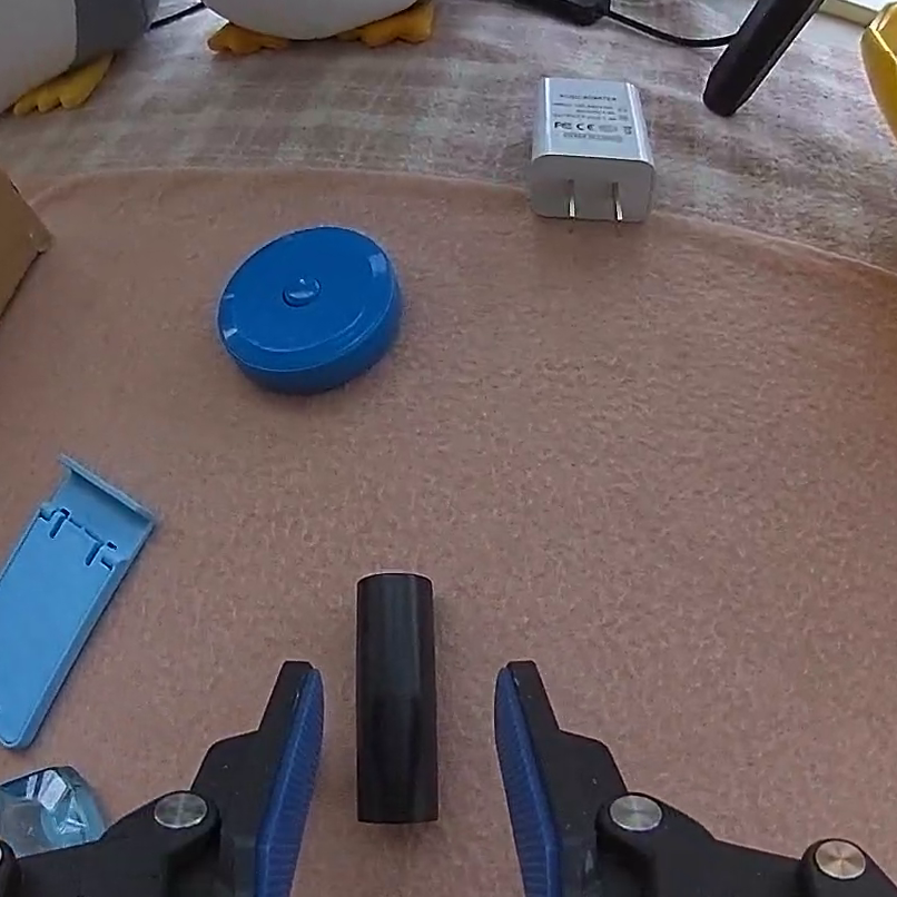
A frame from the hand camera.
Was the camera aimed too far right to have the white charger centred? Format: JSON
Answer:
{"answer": "no"}
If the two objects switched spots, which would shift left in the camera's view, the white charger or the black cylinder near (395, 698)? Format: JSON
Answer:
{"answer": "the white charger"}
